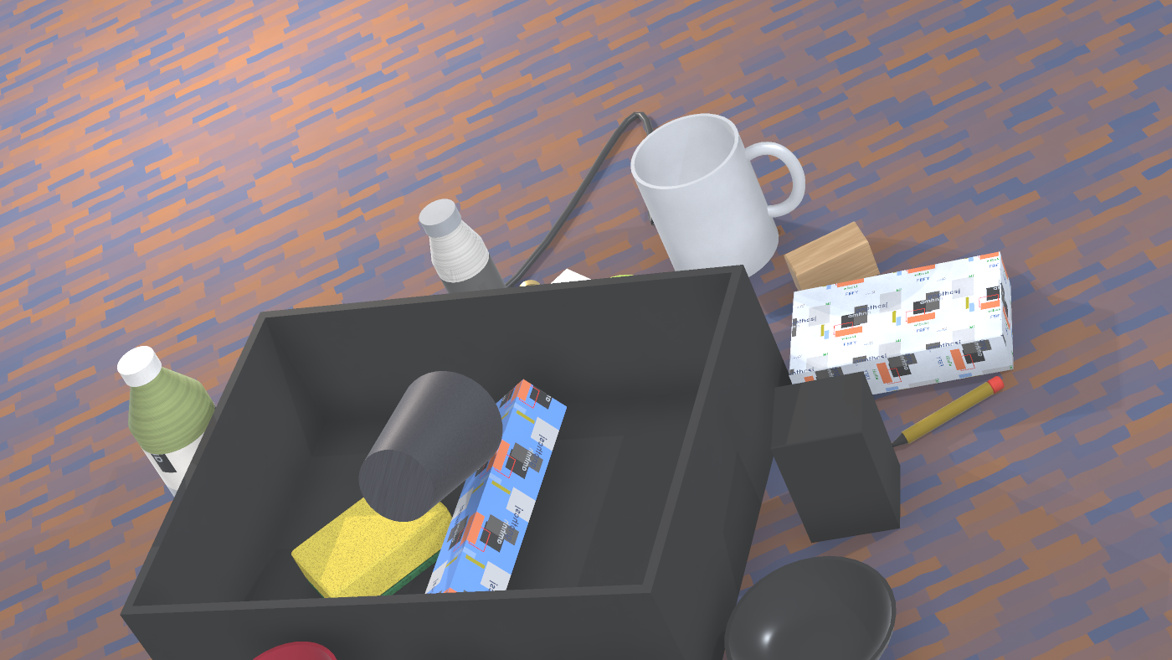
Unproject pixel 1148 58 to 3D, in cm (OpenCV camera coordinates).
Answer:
(44.5, -21.5, 195.4)

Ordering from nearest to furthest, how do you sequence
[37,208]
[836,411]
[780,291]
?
[836,411]
[780,291]
[37,208]

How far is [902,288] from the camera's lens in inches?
71.07

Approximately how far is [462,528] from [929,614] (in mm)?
345

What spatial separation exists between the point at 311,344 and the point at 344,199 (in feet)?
1.030

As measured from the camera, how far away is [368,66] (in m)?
2.352

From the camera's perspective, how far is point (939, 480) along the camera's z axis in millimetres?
1703

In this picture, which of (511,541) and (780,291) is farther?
(780,291)

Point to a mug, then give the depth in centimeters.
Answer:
[714, 202], 188.1 centimeters

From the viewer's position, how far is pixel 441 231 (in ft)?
6.220

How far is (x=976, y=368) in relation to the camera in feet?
5.767

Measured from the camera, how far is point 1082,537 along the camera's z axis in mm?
1621

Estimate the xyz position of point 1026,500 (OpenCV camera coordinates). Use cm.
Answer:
(29.6, 11.5, 166.2)

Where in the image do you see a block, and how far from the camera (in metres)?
[832,259], 1.858 metres

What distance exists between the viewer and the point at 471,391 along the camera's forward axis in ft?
5.785

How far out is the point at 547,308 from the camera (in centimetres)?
182.4

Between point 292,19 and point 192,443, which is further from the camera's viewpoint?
point 292,19

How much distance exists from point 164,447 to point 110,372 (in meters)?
0.303

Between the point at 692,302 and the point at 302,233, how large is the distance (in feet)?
1.727
